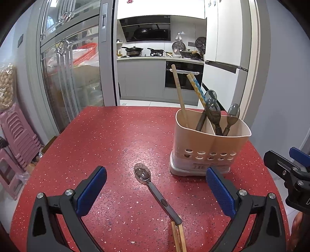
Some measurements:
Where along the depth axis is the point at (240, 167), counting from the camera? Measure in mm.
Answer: 271
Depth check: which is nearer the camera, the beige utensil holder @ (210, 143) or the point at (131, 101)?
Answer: beige utensil holder @ (210, 143)
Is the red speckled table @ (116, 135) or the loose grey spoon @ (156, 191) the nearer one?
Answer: loose grey spoon
